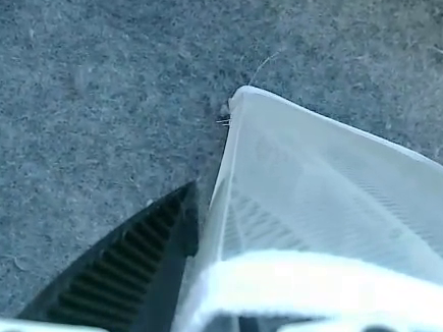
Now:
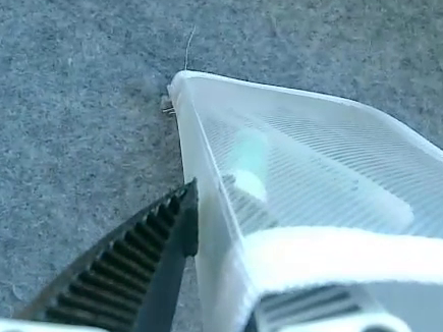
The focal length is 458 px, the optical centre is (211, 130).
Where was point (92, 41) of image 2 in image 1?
[51, 6]
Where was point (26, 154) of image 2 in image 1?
[5, 134]
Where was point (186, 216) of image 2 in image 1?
on the gripper
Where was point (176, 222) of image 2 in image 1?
on the gripper
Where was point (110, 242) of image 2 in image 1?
on the gripper
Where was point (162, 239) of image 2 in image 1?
on the gripper
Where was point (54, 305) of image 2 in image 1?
on the gripper
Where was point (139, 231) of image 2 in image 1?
on the gripper
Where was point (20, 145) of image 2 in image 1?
out of view
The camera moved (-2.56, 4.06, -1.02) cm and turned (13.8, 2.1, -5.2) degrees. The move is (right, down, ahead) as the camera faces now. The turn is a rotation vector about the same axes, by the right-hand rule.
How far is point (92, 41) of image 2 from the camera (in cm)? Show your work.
In image 1: (51, 6)
Lens distortion: small
Without the rotation = (51, 6) rotated by (-13.8, -2.1, 5.2) degrees = (45, 104)
Parallax in y = 104 − 41 = 63 px
Pixels from centre = 104 − 130 = -26 px
Depth = (focal length × move down − pixels from centre × move ahead) / parallax = (458 × 4.06 − (-26) × (-1.02)) / 63 = (1859.48 − 26.52) / 63 = 1832.96 / 63 = 29.1 cm
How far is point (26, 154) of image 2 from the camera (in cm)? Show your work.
In image 1: (5, 134)
Lens distortion: small
Without the rotation = (5, 134) rotated by (-13.8, -2.1, 5.2) degrees = (-26, 227)
Parallax in y = 227 − 154 = 73 px
Pixels from centre = 227 − 130 = 97 px
Depth = (focal length × move down − pixels from centre × move ahead) / parallax = (458 × 4.06 − 97 × (-1.02)) / 73 = (1859.48 − (-98.94)) / 73 = 1958.42 / 73 = 26.8 cm
